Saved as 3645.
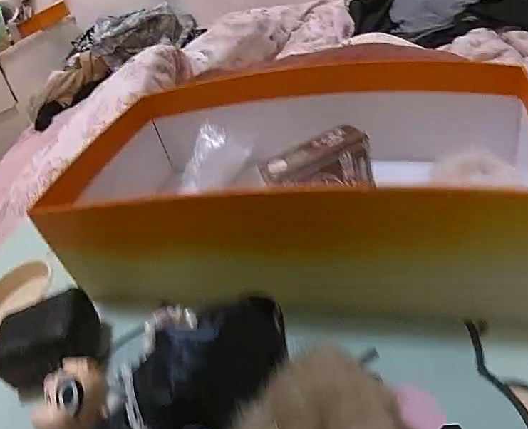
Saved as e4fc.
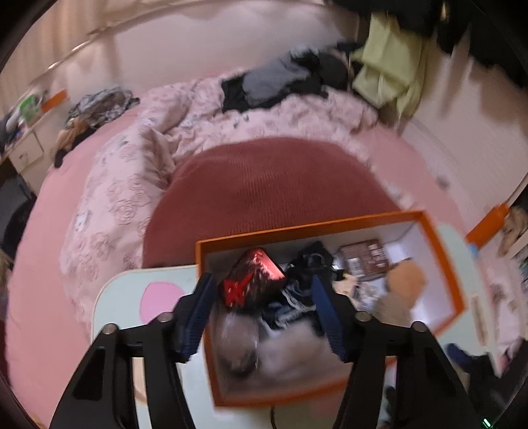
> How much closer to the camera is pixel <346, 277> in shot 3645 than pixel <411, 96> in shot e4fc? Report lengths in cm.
38.2
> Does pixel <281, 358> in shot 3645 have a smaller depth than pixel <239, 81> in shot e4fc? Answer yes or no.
yes
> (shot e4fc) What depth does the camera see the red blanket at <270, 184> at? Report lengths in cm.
22.1
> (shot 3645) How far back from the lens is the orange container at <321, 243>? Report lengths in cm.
15.3
